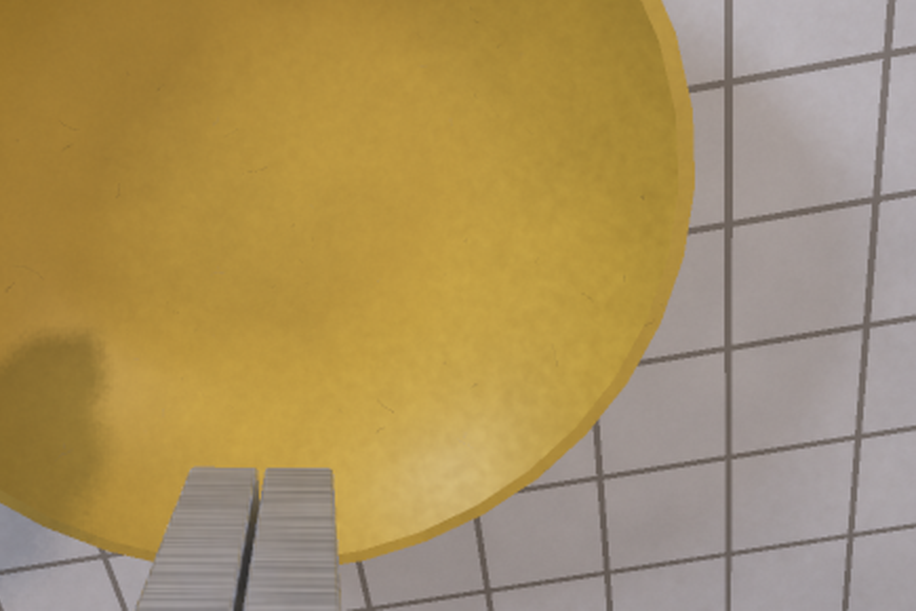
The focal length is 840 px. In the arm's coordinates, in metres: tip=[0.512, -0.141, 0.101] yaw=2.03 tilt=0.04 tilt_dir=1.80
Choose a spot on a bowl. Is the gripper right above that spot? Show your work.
Bowl: pixel (236, 173)
Going straight down, the gripper lands at: (296, 182)
Error right in the picture ~ -0.013 m
Error up in the picture ~ 0.002 m
Picture right, in the arm's axes = (cos(yaw), sin(yaw)) = (cos(2.03), sin(2.03)) = (-0.443, 0.896)
Picture up, in the arm's axes = (-sin(yaw), cos(yaw)) = (-0.896, -0.443)
Move = error right * picture right + error up * picture up = -0.013 * (-0.443, 0.896) + 0.002 * (-0.896, -0.443) = (0.004, -0.013) m
Goal = tip + move = (0.512, -0.141) + (0.004, -0.013) = (0.516, -0.154) m
Distance to move = sqrt(0.004**2 + (-0.013)**2) = 0.014 m
Lined up (within 0.02 m)? 0.014 < 0.02, so yes
